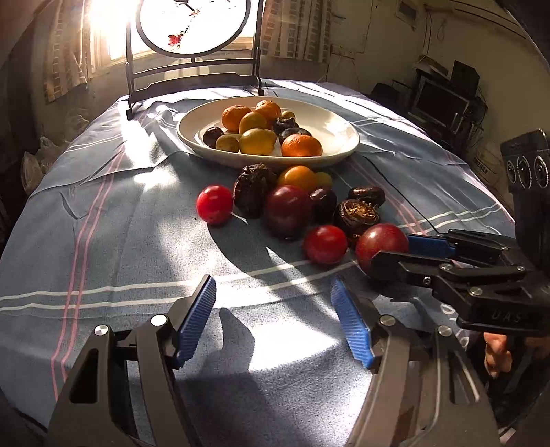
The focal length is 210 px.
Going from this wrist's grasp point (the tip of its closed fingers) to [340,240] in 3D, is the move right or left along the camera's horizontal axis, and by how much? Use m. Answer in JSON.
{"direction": "right", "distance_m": 0.048}

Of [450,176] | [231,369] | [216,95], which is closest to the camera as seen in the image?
[231,369]

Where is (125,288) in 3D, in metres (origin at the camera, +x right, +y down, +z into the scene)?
(-0.108, 0.046, 0.123)

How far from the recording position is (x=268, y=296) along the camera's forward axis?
134 mm

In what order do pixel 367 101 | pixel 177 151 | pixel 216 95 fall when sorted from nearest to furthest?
1. pixel 177 151
2. pixel 216 95
3. pixel 367 101

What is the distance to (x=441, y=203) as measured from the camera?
231mm

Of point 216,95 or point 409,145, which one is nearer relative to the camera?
point 409,145

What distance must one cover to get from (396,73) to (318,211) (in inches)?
71.41

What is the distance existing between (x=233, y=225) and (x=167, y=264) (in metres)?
0.063

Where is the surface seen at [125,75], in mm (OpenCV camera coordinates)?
(-853, -870, 754)

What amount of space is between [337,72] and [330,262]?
1509mm

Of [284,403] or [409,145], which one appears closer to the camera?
[284,403]

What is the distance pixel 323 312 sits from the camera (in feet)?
0.421

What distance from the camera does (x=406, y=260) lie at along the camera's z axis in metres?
0.109

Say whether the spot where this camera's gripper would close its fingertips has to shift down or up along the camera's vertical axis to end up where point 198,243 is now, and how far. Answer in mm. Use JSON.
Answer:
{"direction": "up", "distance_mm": 21}

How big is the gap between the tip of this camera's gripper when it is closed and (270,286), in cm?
1.3

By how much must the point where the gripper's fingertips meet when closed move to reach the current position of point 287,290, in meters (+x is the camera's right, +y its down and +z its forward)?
(0.010, 0.009, 0.009)

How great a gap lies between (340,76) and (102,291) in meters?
1.614

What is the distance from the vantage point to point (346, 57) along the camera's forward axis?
1.061 meters

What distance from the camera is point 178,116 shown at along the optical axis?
1.198 ft

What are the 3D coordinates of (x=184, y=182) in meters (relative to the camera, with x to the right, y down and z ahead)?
(-0.094, -0.046, 0.209)

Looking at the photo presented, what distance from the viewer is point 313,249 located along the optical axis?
0.483 feet

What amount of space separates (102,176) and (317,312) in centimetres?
29.6

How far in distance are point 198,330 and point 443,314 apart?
170 mm

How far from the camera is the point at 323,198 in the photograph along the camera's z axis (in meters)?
0.172

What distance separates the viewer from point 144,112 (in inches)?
15.17
